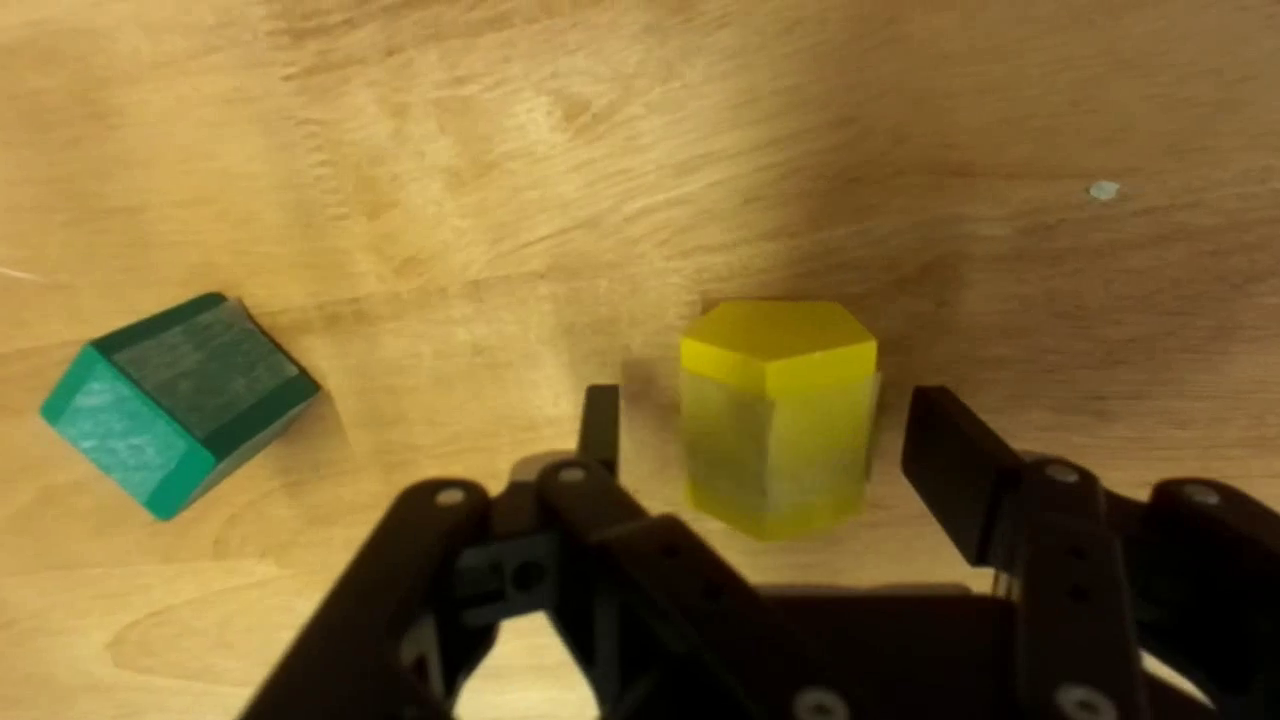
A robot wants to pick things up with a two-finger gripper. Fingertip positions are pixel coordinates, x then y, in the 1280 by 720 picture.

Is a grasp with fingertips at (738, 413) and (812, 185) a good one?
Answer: No

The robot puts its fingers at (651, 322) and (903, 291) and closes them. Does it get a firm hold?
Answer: Yes

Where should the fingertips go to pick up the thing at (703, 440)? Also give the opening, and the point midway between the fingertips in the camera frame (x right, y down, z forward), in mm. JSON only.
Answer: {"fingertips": [[644, 385], [920, 394]], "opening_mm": 61, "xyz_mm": [30, 6, 165]}

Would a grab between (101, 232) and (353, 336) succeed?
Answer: No

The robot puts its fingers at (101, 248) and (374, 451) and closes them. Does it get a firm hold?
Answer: Yes

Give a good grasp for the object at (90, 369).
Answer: [[86, 279], [334, 495]]

